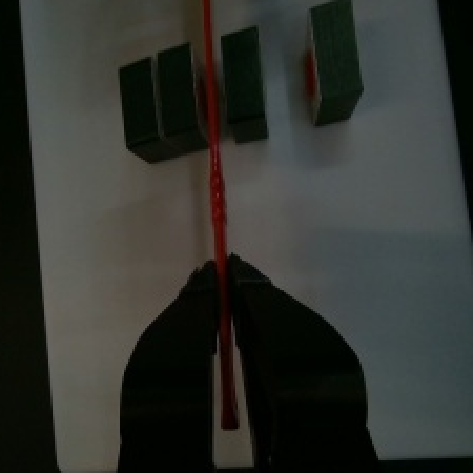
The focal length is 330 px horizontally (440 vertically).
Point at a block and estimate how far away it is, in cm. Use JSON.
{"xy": [242, 66], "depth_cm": 17.4}
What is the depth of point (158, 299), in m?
0.22
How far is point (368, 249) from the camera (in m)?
0.19
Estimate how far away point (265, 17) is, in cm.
20.7
